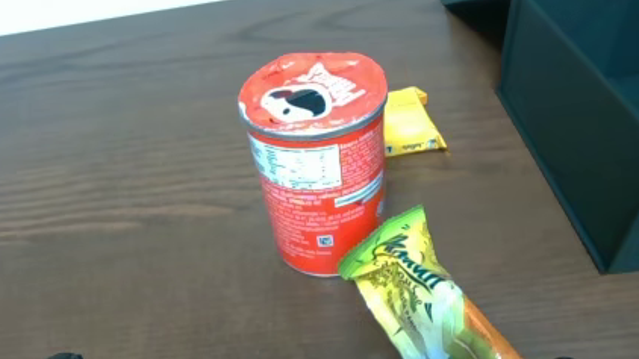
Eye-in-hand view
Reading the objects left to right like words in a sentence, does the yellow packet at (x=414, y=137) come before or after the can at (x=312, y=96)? after
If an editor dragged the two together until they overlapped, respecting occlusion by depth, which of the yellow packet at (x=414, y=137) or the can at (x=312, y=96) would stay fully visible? the can
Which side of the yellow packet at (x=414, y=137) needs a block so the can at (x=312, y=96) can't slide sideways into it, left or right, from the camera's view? left
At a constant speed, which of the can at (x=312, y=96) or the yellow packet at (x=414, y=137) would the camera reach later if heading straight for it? the yellow packet
